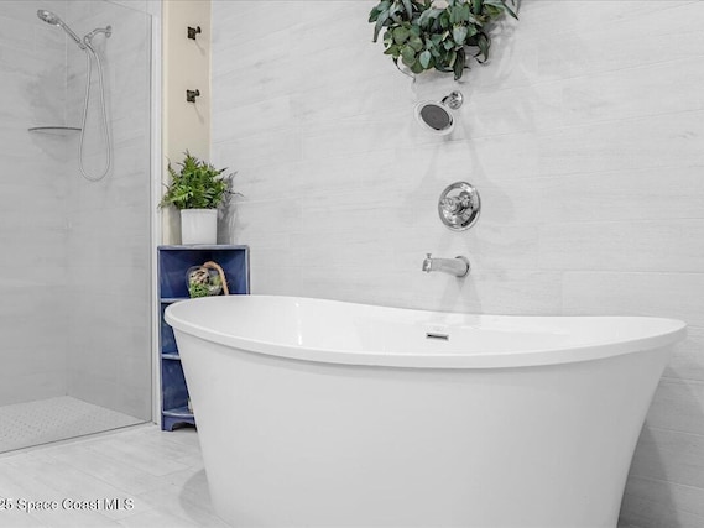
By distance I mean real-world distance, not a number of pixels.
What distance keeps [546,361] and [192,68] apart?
2.54 meters

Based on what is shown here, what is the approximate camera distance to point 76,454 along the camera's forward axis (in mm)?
2580

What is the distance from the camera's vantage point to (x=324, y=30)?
276 cm

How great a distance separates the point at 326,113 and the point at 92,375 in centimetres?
158

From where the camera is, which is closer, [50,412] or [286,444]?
[286,444]

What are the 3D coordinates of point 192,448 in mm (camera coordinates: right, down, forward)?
(-684, 791, 2680)

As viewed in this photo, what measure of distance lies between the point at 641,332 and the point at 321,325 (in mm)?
1248

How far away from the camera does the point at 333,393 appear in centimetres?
151

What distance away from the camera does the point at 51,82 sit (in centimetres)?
270

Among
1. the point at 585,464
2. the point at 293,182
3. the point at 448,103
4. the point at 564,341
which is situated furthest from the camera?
the point at 293,182

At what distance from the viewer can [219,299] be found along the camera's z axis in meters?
2.56

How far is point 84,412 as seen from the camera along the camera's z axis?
9.18ft

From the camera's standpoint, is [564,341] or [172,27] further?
[172,27]

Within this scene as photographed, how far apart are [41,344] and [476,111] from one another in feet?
6.70

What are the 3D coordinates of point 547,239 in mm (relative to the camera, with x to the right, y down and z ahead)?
(659, -83, 2087)

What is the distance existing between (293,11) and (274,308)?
1389 mm

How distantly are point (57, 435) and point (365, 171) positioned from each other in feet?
5.72

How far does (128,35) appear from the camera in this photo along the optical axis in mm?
2987

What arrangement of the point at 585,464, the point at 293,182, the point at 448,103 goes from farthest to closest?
the point at 293,182, the point at 448,103, the point at 585,464

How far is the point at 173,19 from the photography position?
122 inches

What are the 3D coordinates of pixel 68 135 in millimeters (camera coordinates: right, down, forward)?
(-1245, -566, 2756)

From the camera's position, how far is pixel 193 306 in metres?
2.39

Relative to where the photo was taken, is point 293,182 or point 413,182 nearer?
point 413,182
